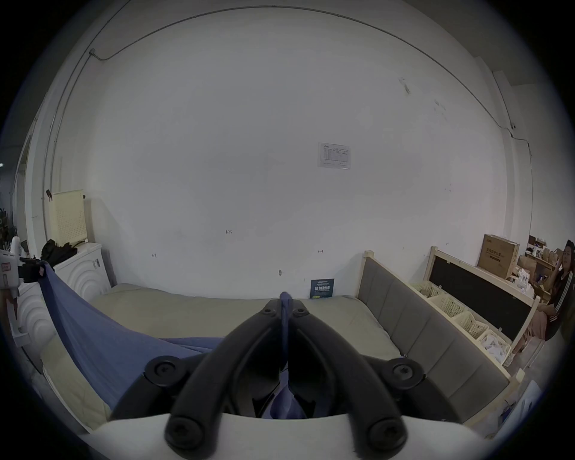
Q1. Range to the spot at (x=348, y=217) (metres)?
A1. Roughly 1.098m

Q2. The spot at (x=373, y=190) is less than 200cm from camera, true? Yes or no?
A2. Yes

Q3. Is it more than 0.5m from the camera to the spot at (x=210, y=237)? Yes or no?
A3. Yes

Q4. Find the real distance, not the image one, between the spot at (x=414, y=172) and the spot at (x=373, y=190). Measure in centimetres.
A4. Roughly 45.3cm

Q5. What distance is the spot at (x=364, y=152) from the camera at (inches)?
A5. Roughly 39.8in

